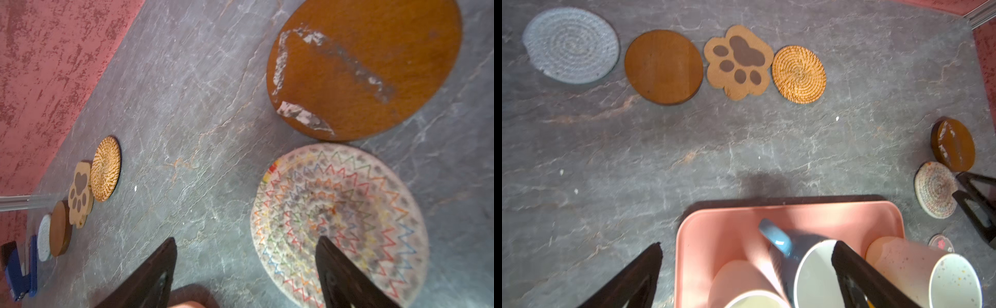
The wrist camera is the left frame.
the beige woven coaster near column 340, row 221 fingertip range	0.07 m
